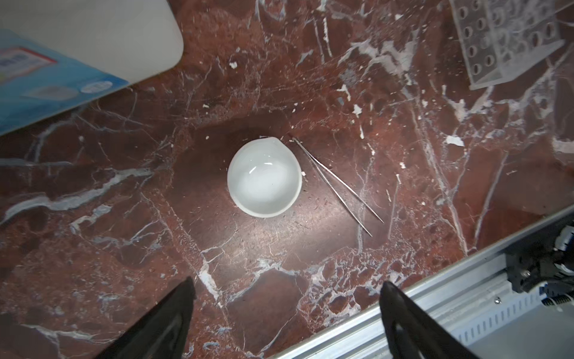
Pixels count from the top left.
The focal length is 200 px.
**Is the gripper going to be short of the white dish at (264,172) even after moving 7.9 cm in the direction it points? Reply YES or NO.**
YES.

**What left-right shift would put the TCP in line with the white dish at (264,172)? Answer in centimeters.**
1.8 cm left.

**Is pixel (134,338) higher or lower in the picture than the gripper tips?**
Lower.

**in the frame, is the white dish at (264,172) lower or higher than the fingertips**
Higher.

